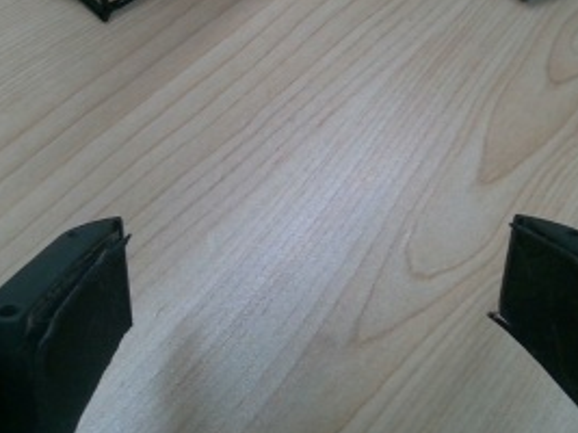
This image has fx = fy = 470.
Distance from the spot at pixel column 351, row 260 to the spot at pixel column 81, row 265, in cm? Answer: Close to 9.0 centimetres.
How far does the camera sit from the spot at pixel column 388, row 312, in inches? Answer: 5.5 inches.
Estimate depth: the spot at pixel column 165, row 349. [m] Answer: It's roughly 0.132 metres from the lens.
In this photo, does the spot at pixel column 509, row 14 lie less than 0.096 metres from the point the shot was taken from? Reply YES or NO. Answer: NO.
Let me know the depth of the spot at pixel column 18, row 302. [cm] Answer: Close to 6.2 centimetres.
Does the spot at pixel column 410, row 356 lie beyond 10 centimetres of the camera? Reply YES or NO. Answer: YES.
